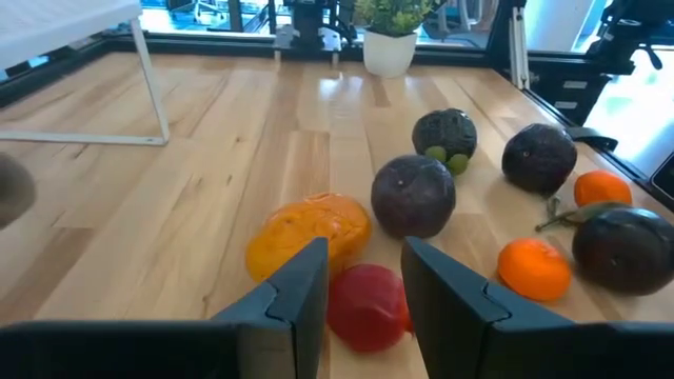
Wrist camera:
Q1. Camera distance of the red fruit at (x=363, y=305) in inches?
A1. 6.9 inches

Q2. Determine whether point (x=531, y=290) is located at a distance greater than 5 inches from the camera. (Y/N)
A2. Y

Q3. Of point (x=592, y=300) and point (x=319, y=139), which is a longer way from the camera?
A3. point (x=319, y=139)

